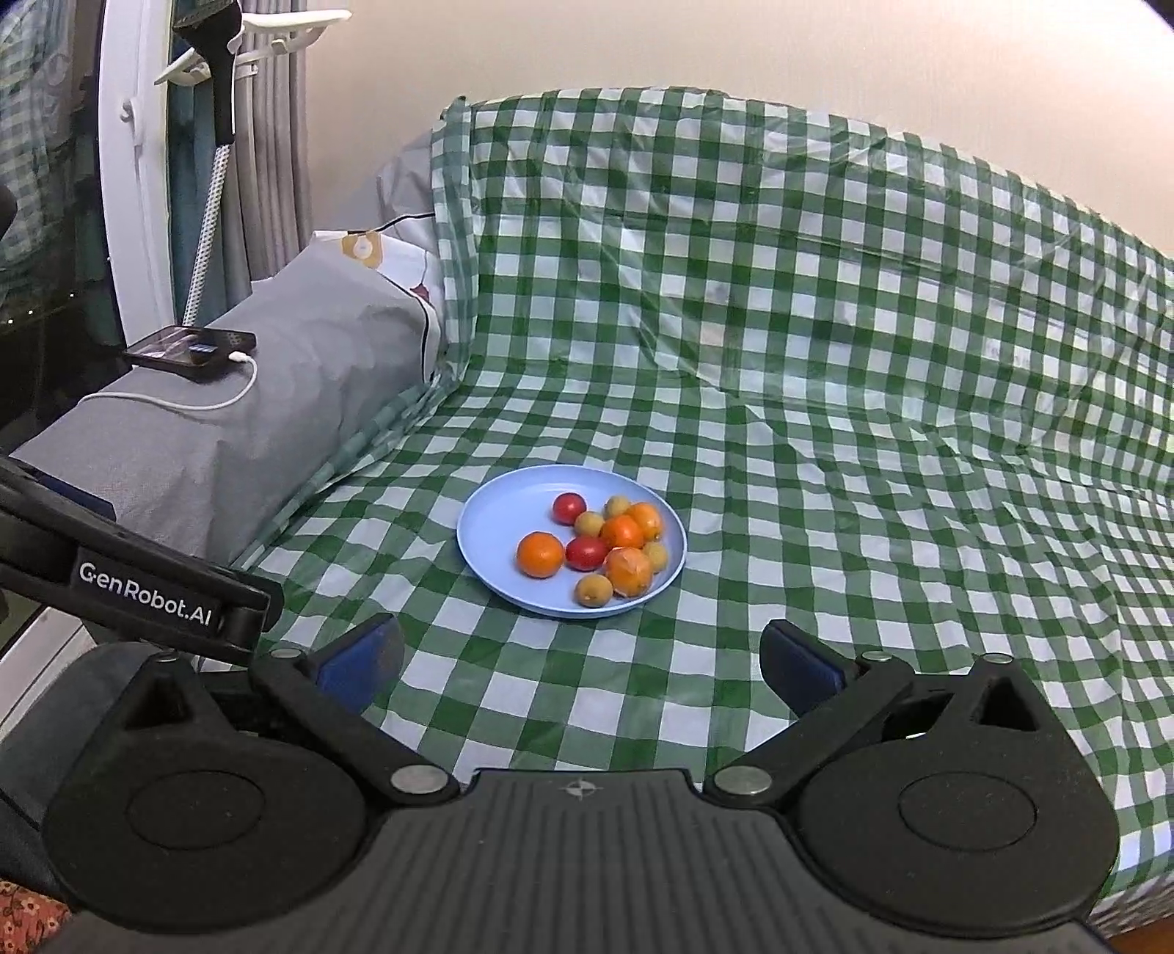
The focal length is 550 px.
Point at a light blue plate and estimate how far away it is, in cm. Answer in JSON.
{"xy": [507, 508], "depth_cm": 51.1}
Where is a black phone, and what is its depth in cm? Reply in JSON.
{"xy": [189, 352], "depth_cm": 39.1}
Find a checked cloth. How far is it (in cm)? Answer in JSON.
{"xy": [886, 369], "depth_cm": 67.4}
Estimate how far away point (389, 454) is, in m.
0.585
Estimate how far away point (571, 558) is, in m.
0.453
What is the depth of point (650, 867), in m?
0.044
